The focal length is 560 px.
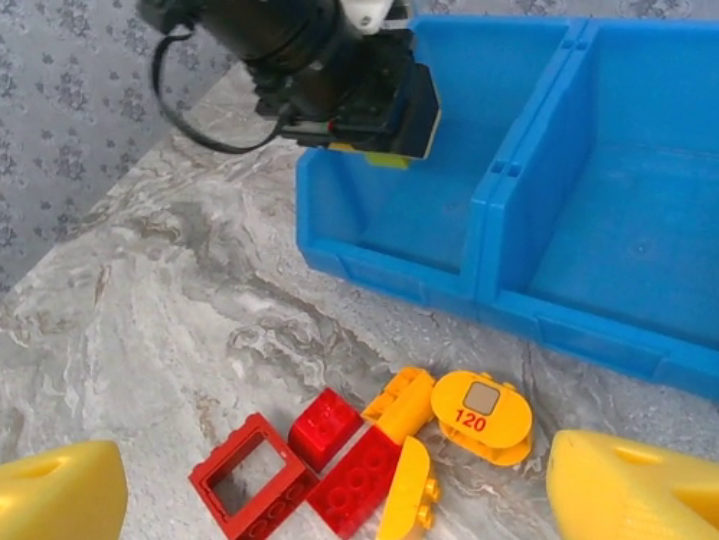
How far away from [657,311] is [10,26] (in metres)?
0.68

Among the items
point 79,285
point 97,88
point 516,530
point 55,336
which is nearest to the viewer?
point 516,530

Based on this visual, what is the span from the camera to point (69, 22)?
24.66 inches

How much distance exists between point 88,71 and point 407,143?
0.52 metres

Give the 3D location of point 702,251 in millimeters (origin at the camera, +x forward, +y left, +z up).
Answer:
(411, -244, 14)

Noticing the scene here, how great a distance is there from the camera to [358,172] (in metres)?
0.47

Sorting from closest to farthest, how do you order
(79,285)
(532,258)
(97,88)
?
1. (532,258)
2. (79,285)
3. (97,88)

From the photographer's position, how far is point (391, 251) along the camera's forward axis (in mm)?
488

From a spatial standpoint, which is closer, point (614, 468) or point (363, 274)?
point (614, 468)

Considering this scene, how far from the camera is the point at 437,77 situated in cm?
53.3

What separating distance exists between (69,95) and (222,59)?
250mm

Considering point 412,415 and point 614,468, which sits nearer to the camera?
point 614,468

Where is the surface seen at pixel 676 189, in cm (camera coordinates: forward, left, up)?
(44.8, -24.7, 6.3)

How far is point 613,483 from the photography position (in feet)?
0.25

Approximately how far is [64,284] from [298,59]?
0.44 metres

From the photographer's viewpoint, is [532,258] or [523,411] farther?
[532,258]

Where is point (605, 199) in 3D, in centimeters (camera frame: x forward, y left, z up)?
(46.0, -19.8, 5.7)

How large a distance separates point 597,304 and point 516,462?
12.9 centimetres

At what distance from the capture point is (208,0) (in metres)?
0.23

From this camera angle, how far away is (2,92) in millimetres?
588

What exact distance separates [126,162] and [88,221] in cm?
13.5

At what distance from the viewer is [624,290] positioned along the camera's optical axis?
408 millimetres

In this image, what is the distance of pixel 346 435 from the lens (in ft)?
1.28
